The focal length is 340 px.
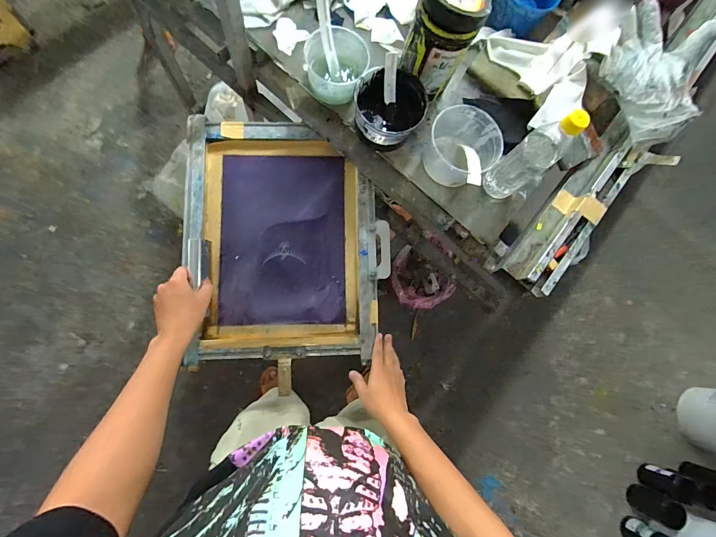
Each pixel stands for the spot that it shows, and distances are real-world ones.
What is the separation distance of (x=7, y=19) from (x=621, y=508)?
322.3cm

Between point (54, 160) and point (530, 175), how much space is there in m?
1.777

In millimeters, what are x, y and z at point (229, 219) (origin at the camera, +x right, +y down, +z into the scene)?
(-281, -106, 735)

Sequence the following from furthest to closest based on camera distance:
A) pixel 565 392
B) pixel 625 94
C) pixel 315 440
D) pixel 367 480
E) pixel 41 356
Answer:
pixel 565 392, pixel 41 356, pixel 625 94, pixel 315 440, pixel 367 480

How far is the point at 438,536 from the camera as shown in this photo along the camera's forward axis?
303 mm

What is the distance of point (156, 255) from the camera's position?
145.3 cm

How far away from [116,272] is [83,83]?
2.764ft

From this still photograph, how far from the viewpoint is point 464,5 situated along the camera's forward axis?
517 mm

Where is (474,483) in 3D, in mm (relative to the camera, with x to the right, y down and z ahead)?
(462, 852, 1329)

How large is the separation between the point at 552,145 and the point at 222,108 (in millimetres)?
1182

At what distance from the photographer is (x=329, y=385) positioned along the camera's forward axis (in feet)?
4.070

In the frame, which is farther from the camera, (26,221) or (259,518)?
(26,221)

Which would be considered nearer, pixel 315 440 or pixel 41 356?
pixel 315 440

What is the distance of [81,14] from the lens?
4.848ft

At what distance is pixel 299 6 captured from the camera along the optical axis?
682mm

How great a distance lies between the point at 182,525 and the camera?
12.01 inches

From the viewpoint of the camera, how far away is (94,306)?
4.422ft

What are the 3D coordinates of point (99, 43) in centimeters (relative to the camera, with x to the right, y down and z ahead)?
(-113.8, -98.8, 147.3)

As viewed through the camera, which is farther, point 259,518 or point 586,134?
point 586,134

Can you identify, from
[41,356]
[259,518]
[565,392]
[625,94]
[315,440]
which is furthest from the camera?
[565,392]

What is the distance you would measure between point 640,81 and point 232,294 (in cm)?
93.6

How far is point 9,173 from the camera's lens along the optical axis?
4.397 feet

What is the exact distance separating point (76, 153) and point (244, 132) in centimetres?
116.3
